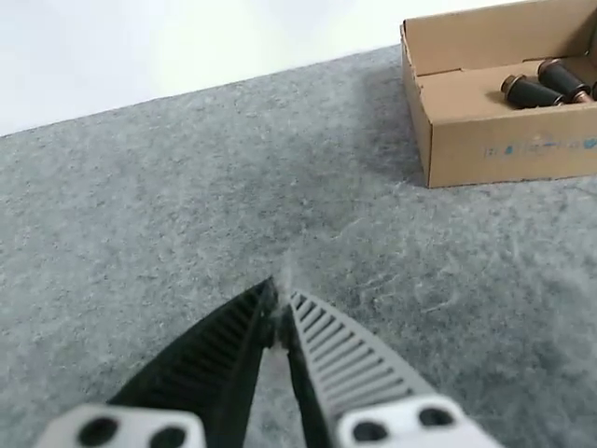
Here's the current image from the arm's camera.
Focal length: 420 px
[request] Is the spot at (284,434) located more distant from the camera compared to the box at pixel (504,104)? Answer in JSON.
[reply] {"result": false}
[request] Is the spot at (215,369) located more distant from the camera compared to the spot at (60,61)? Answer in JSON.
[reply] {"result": false}
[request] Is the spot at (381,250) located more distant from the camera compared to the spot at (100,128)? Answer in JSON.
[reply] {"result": false}
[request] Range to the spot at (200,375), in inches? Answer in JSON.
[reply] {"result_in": 3.6}
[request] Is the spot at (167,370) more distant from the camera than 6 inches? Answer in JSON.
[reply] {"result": false}
